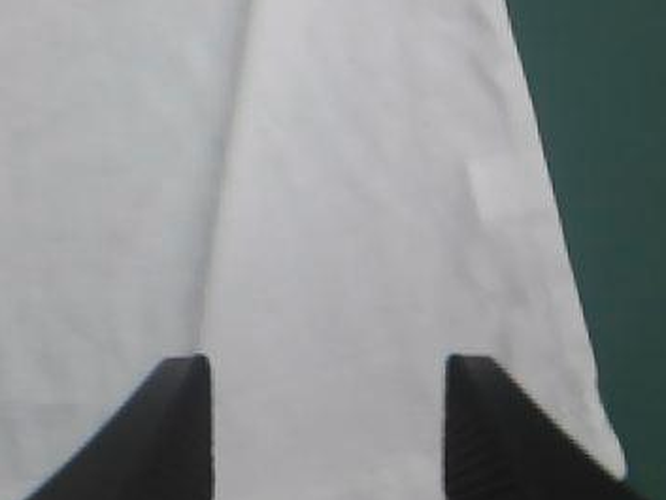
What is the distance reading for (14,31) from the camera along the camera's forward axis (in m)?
0.338

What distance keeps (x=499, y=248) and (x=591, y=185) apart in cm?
3.6

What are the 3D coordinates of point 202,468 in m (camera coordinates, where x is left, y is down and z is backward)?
(0.016, 0.026, -0.115)

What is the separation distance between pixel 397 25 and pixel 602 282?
0.361ft

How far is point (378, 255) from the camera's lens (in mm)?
306

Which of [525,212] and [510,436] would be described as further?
[525,212]

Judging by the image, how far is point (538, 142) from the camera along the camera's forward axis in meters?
0.305

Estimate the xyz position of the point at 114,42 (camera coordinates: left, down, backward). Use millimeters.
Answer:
(79, -75, -331)

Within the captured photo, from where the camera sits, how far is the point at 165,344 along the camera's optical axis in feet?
1.017

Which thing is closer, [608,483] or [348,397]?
[608,483]

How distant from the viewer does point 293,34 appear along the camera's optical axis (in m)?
0.323

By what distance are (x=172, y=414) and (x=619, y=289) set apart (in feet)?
0.721

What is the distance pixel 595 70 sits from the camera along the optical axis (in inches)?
12.10

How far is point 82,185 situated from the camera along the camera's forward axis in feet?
1.062

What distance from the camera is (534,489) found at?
8.8 centimetres

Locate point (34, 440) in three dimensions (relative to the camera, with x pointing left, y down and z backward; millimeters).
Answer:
(98, 62, -311)

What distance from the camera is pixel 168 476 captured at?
0.096m

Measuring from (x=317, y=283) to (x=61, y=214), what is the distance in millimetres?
94

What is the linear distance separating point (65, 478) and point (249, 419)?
0.695ft

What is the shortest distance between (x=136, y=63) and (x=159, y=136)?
0.030 meters
